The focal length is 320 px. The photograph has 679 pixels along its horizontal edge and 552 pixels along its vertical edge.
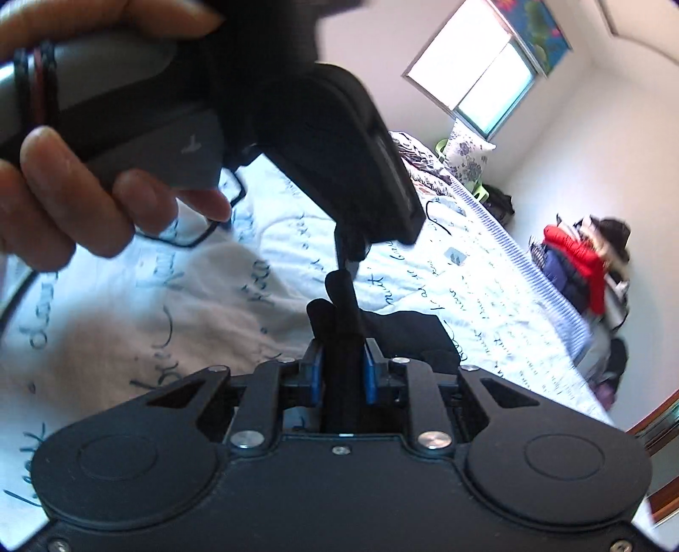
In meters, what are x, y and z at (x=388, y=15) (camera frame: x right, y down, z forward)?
(0.307, -1.703, 1.539)

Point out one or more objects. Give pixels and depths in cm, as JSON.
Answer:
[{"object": "black pants", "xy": [343, 314], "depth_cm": 16.0}]

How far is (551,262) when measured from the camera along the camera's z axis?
1.73 meters

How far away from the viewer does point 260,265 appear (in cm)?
27.1

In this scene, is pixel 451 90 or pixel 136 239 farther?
pixel 451 90

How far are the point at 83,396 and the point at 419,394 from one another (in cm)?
16.3

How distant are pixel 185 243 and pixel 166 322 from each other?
3.14 inches

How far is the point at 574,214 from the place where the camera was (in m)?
2.22

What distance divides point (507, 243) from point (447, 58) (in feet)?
5.18

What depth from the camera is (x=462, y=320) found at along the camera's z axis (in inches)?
16.88

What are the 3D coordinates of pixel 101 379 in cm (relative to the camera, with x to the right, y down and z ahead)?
(-13.0, 5.6, 12.7)

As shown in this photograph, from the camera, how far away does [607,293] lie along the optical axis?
1596mm

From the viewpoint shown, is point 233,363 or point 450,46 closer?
point 233,363

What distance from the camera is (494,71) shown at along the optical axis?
6.650 ft

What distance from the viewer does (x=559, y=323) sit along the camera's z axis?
1002 mm

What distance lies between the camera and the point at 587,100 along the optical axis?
6.869 feet

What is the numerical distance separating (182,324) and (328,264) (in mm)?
185
